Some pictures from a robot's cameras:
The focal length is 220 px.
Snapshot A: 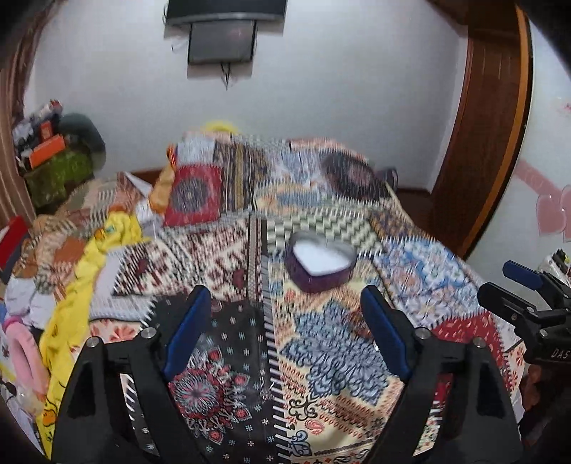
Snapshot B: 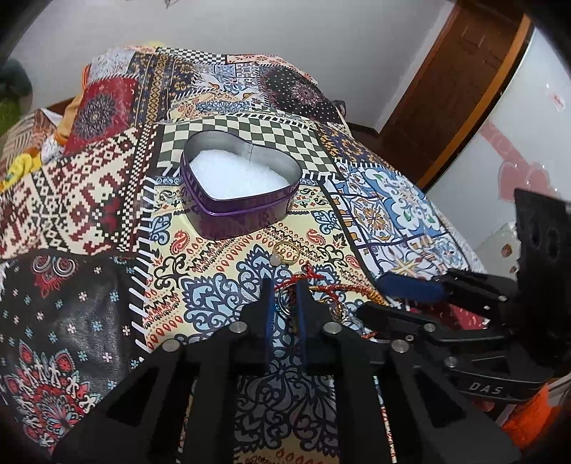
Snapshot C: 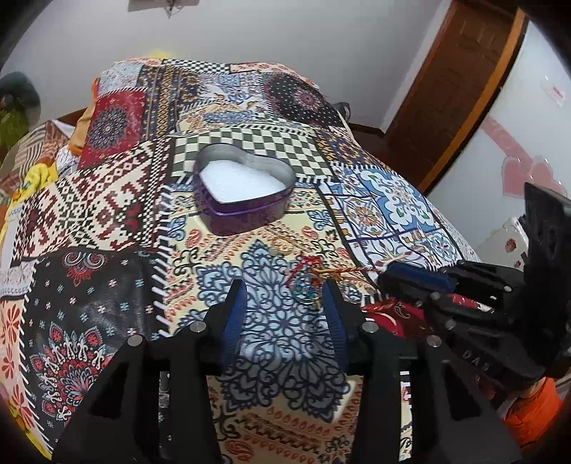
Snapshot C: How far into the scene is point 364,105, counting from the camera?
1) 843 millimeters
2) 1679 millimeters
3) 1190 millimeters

2

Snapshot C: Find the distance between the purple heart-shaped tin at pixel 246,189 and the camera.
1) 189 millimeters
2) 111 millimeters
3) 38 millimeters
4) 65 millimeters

1

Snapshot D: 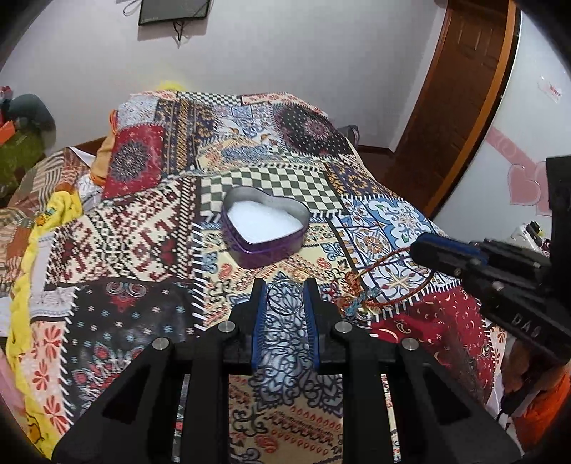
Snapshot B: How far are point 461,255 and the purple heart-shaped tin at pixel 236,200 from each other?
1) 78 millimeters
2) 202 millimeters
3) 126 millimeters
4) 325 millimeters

4

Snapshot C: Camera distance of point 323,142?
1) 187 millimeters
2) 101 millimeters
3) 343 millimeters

3

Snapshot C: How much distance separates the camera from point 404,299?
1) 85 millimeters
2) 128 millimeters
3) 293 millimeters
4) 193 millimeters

2

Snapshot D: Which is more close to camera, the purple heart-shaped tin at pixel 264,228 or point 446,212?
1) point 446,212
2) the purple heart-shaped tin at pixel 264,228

2

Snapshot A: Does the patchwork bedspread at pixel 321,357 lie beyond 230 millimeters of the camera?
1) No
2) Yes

1

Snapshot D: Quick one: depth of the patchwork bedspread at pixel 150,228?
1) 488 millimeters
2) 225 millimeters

2

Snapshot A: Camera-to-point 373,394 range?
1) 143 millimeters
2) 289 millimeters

1

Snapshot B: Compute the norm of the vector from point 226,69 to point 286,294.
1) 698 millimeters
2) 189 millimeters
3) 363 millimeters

1

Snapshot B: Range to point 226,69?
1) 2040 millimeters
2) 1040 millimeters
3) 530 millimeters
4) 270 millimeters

3

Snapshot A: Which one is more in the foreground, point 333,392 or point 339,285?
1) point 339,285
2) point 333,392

2

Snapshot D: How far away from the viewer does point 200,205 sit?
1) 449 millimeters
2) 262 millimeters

2

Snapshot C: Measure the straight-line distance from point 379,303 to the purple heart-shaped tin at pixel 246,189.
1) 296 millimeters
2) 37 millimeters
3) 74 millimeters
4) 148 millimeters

4

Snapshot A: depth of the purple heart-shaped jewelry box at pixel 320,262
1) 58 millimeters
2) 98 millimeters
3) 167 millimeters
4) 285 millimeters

4

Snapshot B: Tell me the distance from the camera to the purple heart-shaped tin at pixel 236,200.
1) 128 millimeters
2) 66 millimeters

1

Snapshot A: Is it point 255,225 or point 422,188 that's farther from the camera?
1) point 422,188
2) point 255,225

1

